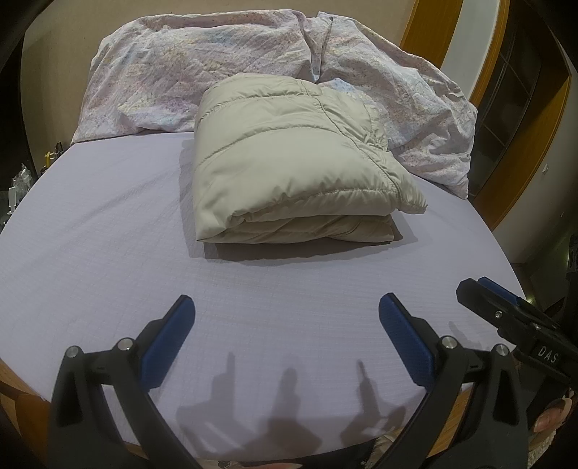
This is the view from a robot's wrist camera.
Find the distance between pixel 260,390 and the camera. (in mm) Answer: 144
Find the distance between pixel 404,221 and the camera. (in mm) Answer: 355
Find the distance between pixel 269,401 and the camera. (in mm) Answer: 138
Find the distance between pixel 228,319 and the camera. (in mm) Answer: 180
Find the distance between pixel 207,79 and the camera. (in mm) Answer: 341
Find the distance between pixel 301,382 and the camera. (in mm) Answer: 155
